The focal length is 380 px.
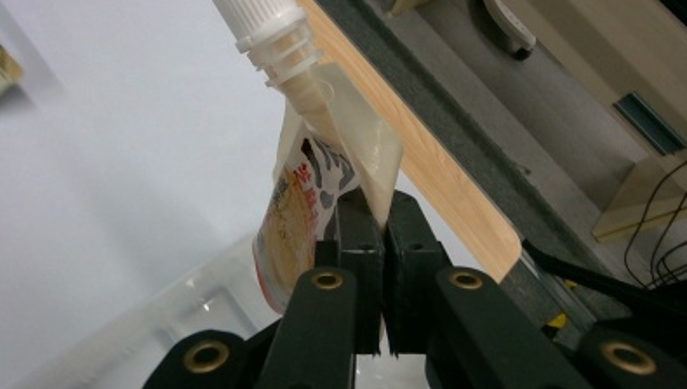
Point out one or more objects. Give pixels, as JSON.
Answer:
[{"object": "spouted pouch", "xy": [312, 191]}, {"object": "clear plastic bin", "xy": [136, 344]}]

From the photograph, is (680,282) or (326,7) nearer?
(680,282)

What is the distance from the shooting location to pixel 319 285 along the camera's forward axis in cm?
6.9

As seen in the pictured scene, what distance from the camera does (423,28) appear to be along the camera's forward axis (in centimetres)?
154.7

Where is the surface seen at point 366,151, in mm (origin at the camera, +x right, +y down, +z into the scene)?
(5, -10, 89)

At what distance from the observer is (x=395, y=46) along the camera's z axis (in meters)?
1.446

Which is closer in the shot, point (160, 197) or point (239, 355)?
point (239, 355)

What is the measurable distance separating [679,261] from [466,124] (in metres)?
0.898

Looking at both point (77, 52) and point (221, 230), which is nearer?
point (221, 230)

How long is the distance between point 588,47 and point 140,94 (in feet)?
4.114

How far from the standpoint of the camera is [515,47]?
1719 mm

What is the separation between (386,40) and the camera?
56.72 inches

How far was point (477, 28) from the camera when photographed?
1.682 metres

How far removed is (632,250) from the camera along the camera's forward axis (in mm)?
1412

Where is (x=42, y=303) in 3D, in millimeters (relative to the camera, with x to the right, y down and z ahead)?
(-199, 72, 246)

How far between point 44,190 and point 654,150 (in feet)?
4.762

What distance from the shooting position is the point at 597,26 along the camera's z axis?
1081mm

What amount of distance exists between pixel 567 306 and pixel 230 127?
49.02 inches
